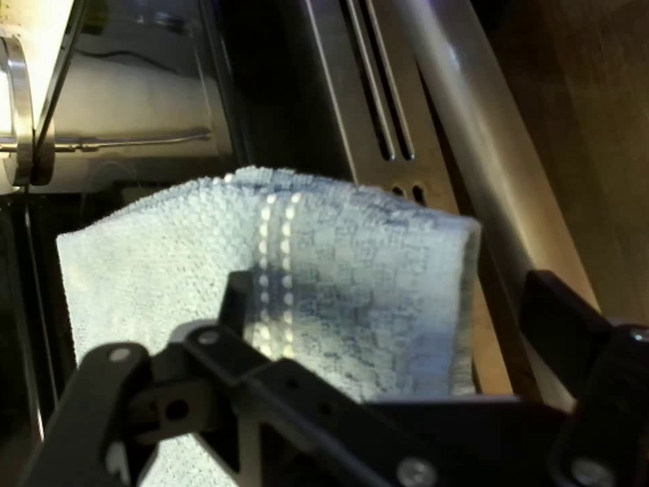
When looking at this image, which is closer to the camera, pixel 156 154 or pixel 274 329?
pixel 274 329

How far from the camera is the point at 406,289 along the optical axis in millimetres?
135

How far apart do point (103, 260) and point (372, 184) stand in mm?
175

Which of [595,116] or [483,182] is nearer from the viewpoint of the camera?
[483,182]

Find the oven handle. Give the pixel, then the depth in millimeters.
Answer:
(487,128), 188 millimeters

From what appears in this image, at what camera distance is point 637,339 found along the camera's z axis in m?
0.120

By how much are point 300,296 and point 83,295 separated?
25.4 cm

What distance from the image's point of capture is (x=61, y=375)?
59.0cm

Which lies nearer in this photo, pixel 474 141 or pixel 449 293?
pixel 449 293

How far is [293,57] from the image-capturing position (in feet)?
0.711

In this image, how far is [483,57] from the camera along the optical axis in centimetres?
19.8

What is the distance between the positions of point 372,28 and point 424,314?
0.173 m

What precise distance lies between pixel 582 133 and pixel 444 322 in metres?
1.018

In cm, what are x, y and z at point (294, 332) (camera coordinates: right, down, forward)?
(-1.0, 2.9, 15.8)

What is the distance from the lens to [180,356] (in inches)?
4.42

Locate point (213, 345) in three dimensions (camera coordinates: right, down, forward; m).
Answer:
(-0.026, 0.023, 0.112)

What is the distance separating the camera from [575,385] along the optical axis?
13.6 centimetres

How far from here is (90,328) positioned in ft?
1.127
